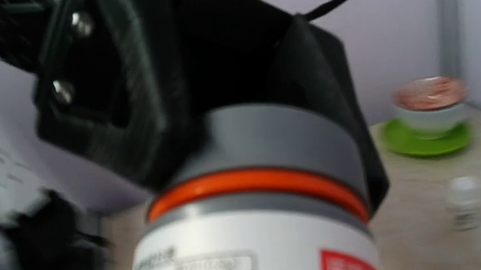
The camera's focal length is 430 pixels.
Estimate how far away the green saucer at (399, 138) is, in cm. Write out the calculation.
Actual size ~ 14.6 cm
Opposite edges: (380, 135), (470, 141)
Size in the image = sqrt((470 - 380)**2 + (141 - 135)**2) = 90 px
Depth = focal length * actual size / size in the image = 430 * 14.6 / 90 = 69.8 cm
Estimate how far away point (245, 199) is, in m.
0.071
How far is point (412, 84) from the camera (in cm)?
69.9
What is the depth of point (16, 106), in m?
0.612
